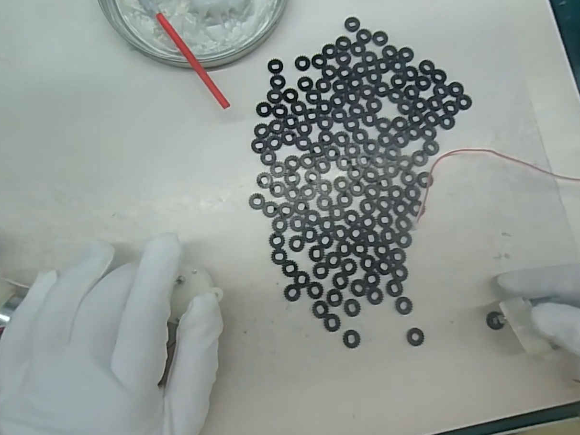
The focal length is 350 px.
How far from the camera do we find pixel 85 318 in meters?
0.174

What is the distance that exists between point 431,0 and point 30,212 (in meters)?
0.306

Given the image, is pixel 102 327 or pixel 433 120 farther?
pixel 433 120

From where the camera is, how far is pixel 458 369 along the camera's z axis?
0.226 m

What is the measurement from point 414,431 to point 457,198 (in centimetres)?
14.5

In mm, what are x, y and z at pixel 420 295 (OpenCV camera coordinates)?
(82, 48, 229)

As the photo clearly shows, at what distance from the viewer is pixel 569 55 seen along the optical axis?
0.246 meters

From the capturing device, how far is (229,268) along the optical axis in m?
0.225

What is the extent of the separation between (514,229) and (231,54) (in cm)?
22.1

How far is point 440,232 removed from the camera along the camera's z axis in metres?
0.233

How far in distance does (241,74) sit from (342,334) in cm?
18.2

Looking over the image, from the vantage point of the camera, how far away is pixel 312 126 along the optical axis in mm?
234

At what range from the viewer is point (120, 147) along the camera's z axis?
0.225m

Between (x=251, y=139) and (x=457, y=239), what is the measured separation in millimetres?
149

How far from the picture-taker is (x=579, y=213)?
237mm

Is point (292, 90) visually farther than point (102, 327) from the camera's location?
Yes

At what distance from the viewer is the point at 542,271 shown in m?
0.204

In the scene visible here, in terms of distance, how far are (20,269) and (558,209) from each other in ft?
1.142

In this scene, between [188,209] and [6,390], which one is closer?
[6,390]

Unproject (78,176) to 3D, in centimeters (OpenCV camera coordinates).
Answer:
(-13.7, -2.7, 22.2)

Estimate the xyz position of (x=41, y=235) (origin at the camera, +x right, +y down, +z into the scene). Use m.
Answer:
(-0.157, 0.011, 0.219)
